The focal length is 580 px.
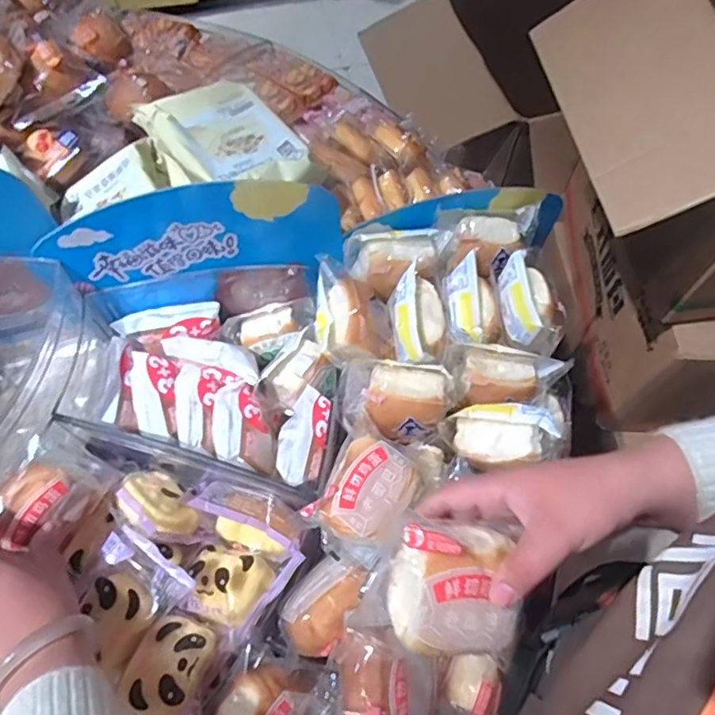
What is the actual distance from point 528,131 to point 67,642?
1091 millimetres

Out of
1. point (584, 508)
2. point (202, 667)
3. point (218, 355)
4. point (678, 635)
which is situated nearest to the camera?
point (678, 635)

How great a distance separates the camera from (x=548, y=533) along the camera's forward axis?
34.8 centimetres

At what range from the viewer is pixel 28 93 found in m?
0.609

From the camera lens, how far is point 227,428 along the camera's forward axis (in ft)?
1.832

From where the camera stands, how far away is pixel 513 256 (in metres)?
0.612

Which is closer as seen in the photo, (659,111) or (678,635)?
(678,635)

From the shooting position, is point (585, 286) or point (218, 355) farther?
point (585, 286)

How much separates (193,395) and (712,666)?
0.478 meters

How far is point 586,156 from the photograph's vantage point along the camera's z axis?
0.593 meters

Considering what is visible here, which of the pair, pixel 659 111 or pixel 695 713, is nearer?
pixel 695 713

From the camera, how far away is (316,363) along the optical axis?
2.044 ft

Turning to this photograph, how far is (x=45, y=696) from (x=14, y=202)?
0.357 meters

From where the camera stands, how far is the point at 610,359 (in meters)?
0.890

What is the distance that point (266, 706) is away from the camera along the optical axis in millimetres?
453

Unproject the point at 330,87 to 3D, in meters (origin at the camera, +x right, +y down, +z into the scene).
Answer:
(-0.041, -0.412, 0.880)

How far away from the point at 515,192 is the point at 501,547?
39.7 centimetres

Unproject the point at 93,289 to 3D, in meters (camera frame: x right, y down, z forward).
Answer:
(-0.263, -0.067, 0.573)

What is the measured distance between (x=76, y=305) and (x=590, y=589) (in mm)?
548

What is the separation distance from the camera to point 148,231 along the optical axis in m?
0.528

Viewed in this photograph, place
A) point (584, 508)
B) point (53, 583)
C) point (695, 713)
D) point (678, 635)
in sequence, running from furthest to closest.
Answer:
point (53, 583) > point (584, 508) > point (678, 635) > point (695, 713)

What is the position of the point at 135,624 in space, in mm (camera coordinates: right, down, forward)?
(-184, 222, 479)

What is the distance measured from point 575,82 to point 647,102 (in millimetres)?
78
